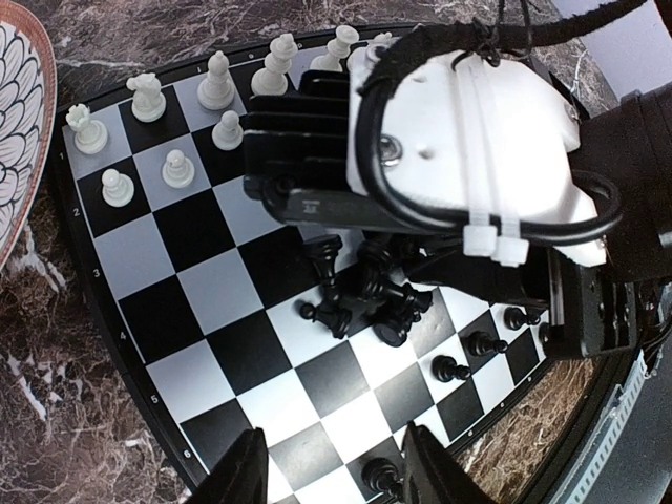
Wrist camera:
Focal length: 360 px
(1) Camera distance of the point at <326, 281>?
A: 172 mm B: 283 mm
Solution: A
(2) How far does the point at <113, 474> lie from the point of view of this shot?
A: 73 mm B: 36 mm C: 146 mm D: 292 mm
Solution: C
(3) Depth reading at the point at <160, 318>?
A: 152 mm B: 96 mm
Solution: A
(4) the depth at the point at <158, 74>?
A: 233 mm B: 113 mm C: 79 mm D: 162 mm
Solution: D
